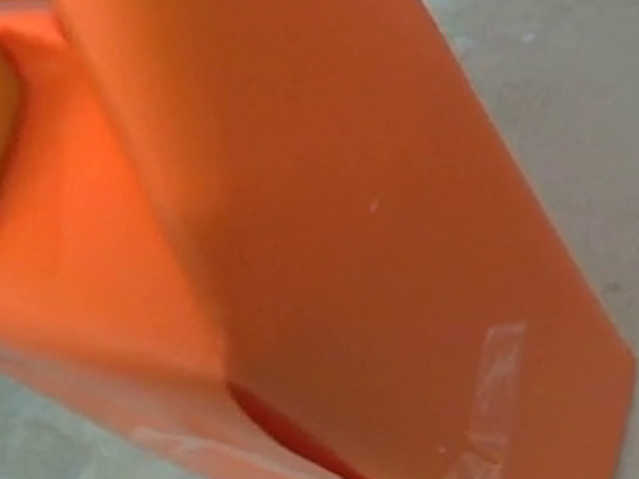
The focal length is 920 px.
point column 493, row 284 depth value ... 0.177 m
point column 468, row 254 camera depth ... 0.168 m
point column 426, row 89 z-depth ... 0.152 m
